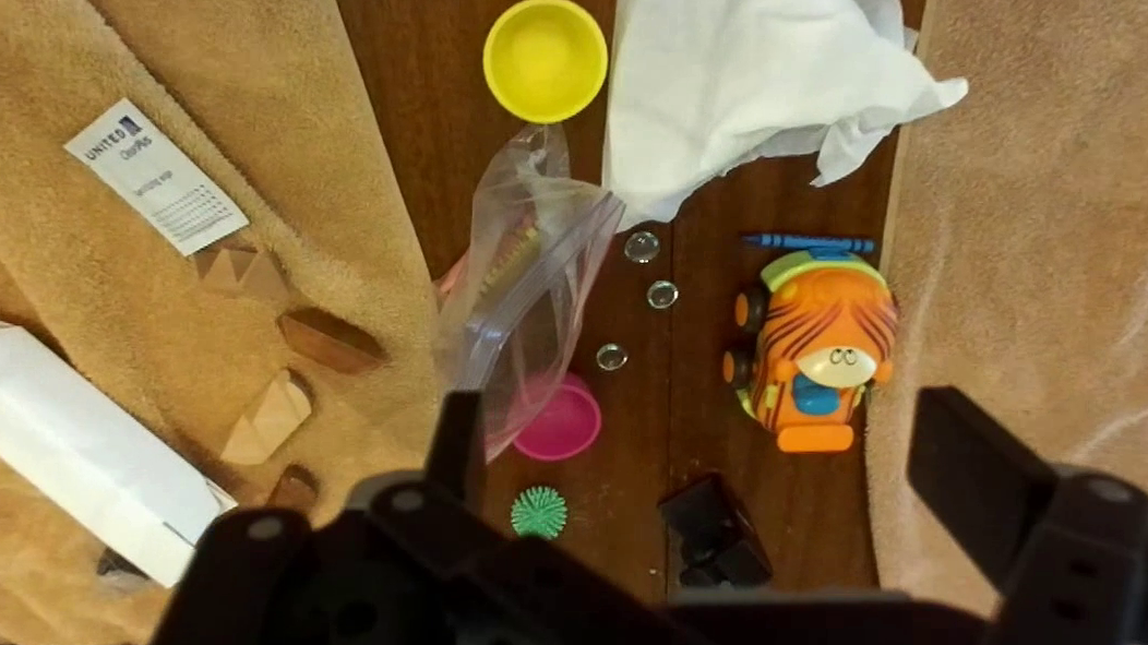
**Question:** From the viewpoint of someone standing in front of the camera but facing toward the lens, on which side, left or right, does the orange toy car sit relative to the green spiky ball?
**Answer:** left

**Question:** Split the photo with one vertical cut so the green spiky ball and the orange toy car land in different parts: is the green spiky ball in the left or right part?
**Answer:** left

